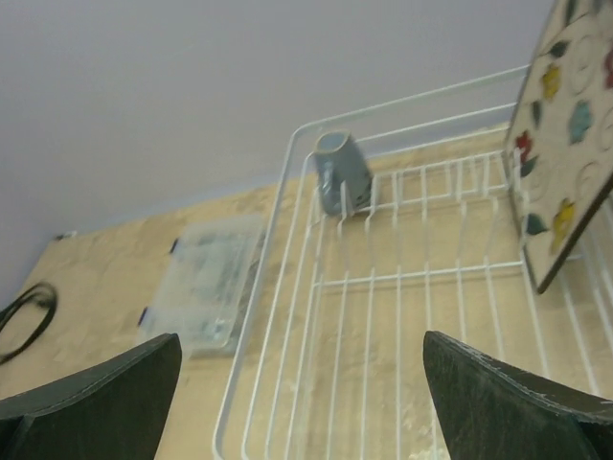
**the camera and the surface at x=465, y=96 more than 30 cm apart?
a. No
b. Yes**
b

